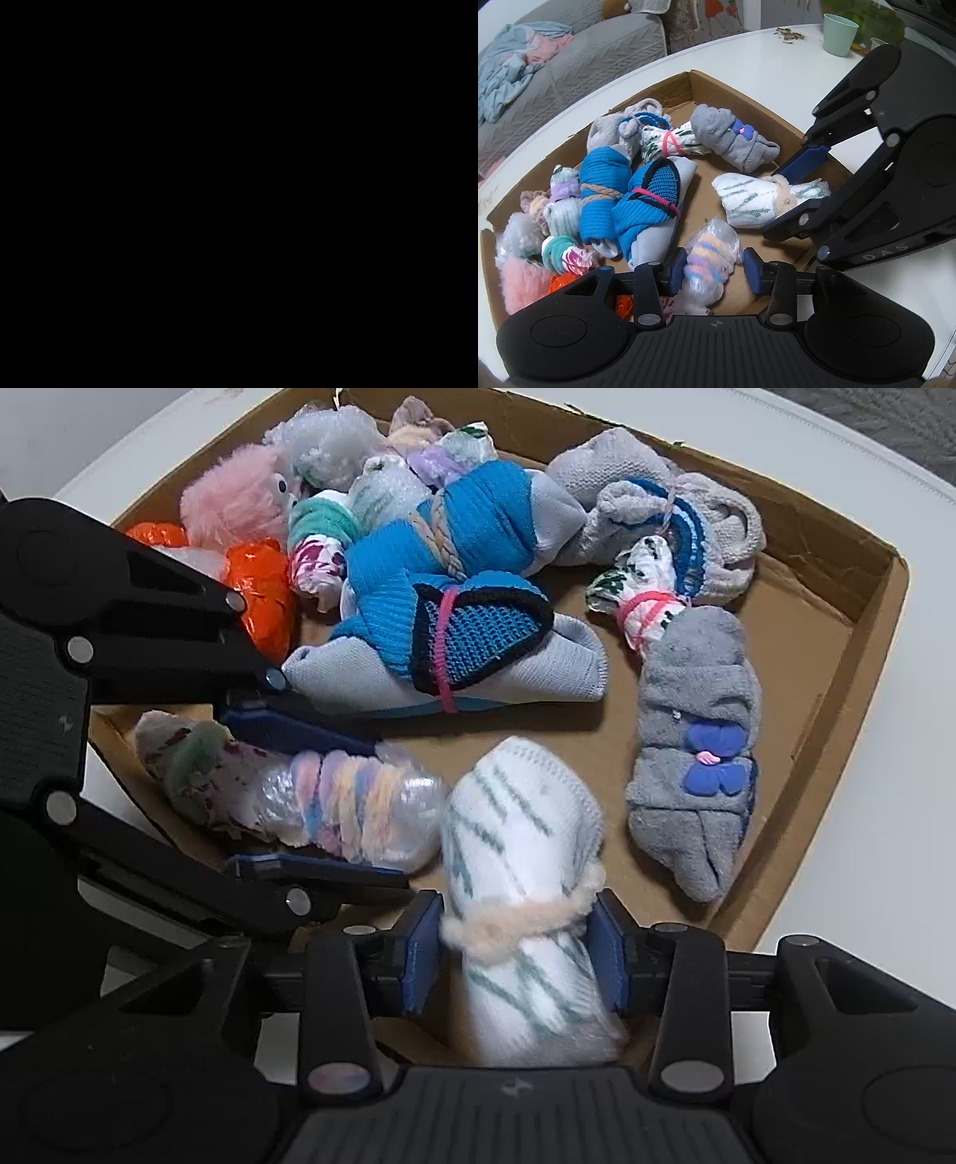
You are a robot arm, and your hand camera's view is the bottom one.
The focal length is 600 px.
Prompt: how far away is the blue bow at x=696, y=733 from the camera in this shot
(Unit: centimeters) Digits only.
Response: 14.9

